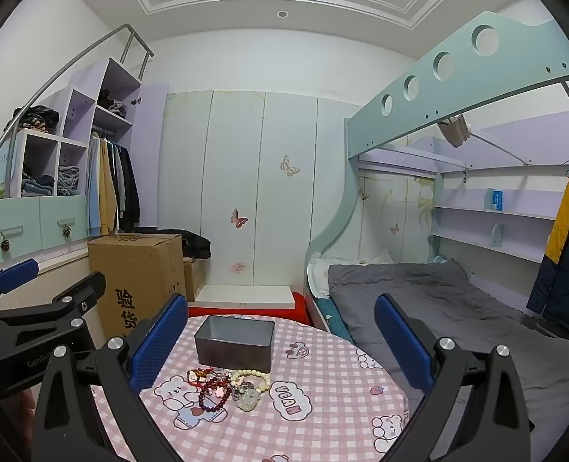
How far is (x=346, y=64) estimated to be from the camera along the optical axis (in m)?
1.525

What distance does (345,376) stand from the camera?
35.9 centimetres

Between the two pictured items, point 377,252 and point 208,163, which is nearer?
point 208,163

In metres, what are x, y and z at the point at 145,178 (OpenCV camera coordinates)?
(-0.991, -0.372, 1.405)

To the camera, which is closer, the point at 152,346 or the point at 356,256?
the point at 152,346

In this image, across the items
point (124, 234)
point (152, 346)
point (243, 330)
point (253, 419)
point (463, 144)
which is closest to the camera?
point (152, 346)

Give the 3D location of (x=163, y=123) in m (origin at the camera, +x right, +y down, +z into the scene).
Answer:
(-0.907, -0.807, 1.434)

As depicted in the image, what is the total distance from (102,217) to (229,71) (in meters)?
1.378

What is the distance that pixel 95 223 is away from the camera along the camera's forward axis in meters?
0.947

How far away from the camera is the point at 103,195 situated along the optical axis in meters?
0.994

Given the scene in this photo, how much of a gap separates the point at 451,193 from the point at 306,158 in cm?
125.6

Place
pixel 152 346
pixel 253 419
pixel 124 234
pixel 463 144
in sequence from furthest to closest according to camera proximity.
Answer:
pixel 463 144
pixel 124 234
pixel 253 419
pixel 152 346

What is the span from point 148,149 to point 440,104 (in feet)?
5.689

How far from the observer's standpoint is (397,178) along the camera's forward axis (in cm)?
166.7

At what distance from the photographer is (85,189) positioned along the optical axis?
35.85 inches

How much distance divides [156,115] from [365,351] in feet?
6.297

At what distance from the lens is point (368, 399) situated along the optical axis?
0.954 ft

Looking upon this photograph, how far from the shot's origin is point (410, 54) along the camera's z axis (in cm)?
155.3

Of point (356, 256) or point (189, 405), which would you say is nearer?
point (189, 405)

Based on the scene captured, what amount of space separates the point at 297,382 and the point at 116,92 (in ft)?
7.006

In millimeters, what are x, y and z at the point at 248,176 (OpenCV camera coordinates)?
(-252, -379, 1566)

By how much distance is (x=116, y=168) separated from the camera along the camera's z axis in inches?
44.95

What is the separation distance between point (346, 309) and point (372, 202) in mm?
911
